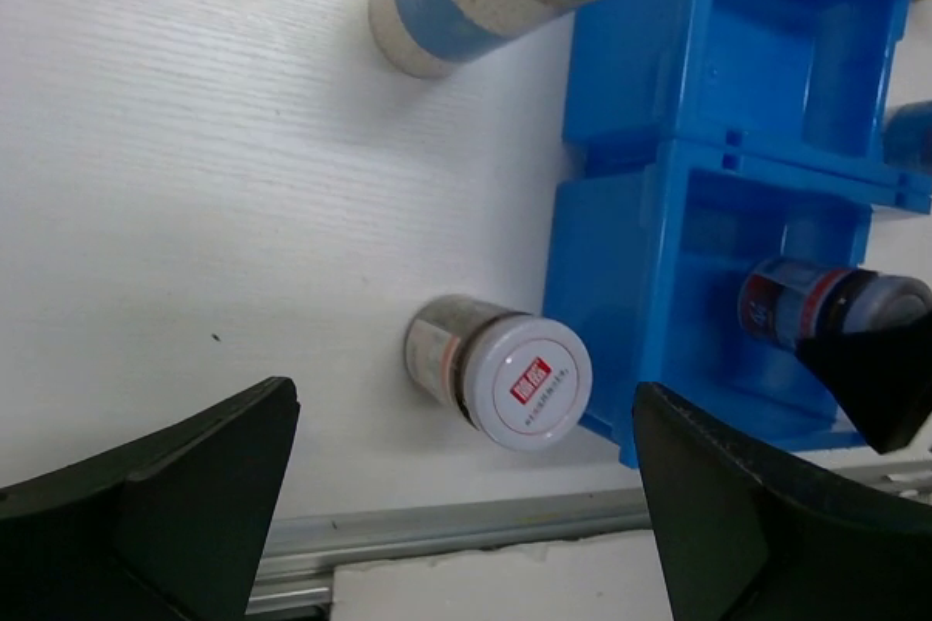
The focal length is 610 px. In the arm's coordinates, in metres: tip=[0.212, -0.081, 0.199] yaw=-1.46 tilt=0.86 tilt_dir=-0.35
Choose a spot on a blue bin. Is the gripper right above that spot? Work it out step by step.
Blue bin: pixel (750, 50)
Spot straight below the gripper: (308, 314)
Gap right in the image ≈ 0.302 m
Gap up in the image ≈ 0.171 m
Image right, in the arm's axes = (cos(yaw), sin(yaw)) = (cos(-1.46), sin(-1.46)) = (0.111, -0.994)
Image up, in the arm's axes = (-sin(yaw), cos(yaw)) = (0.994, 0.111)
Move = gap right · image right + gap up · image up = 0.302 · (0.111, -0.994) + 0.171 · (0.994, 0.111) = (0.203, -0.281) m
Target = tip + move = (0.212, -0.081) + (0.203, -0.281) = (0.415, -0.362) m
Distance to move = √(0.203² + (-0.281)²) = 0.347 m
Lined up (within 0.02 m)? 0.347 ≥ 0.02, so no
